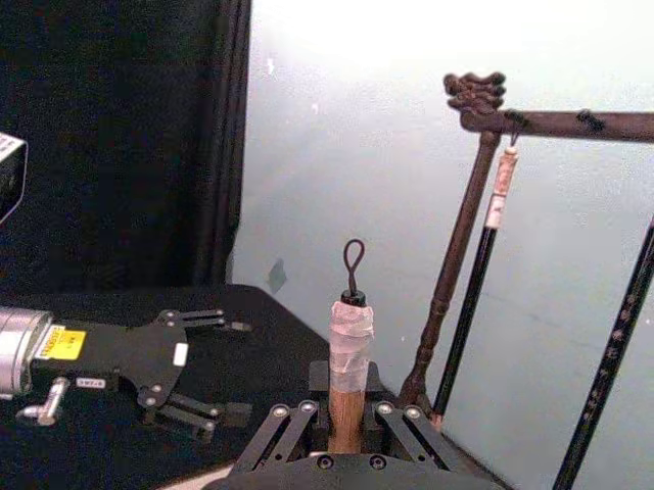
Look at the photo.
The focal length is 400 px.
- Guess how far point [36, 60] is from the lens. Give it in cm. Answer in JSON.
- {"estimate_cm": 68.2}
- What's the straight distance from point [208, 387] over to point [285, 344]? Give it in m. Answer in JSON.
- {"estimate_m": 0.157}
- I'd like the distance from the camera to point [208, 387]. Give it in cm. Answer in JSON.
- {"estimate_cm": 49.6}
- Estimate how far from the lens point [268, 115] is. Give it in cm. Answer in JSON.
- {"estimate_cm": 81.6}
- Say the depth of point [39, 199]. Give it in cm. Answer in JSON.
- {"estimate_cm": 72.8}
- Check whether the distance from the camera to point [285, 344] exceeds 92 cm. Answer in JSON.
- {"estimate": false}
